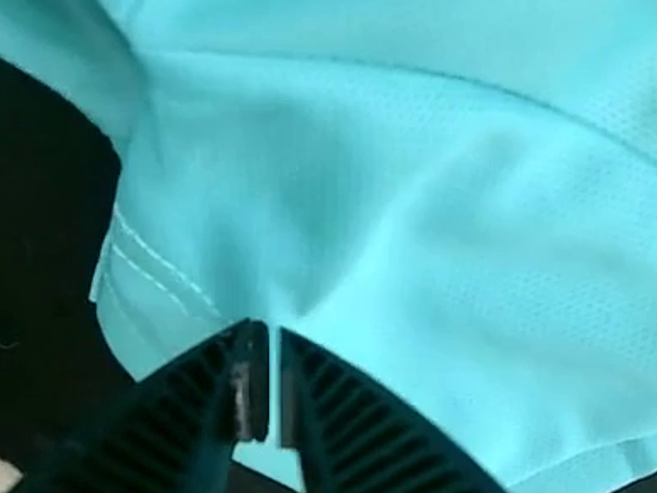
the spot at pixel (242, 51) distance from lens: 5.0 in
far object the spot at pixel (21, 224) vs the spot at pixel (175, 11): The spot at pixel (21, 224)
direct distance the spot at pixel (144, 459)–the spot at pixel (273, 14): 2.8 in
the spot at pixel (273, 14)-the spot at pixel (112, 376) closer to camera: The spot at pixel (273, 14)
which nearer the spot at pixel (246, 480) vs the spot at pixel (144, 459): The spot at pixel (144, 459)
